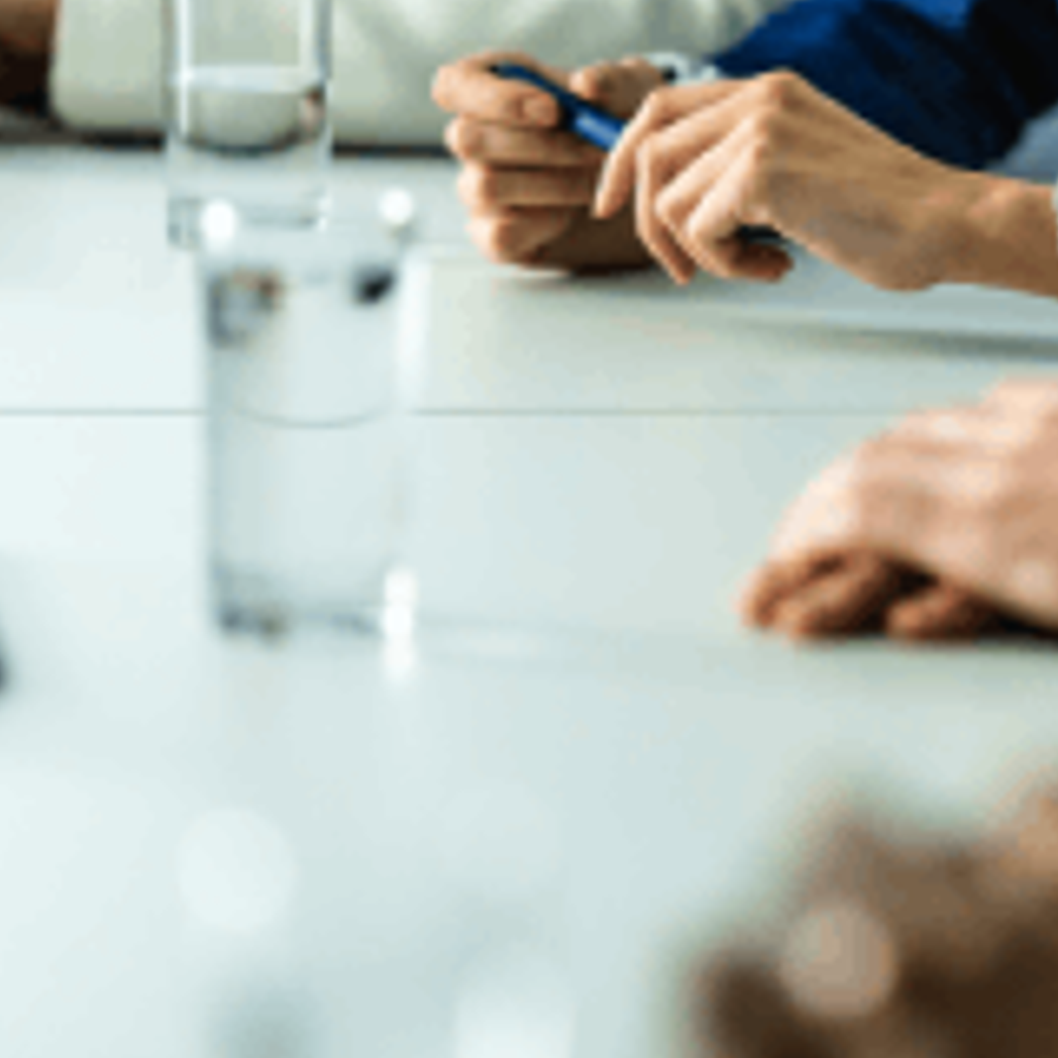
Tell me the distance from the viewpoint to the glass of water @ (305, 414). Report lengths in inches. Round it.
38in

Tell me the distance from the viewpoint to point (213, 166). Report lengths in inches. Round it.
65in

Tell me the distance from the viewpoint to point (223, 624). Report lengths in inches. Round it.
39in

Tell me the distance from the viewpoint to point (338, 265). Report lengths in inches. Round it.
37in

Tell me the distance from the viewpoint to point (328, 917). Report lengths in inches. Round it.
32in

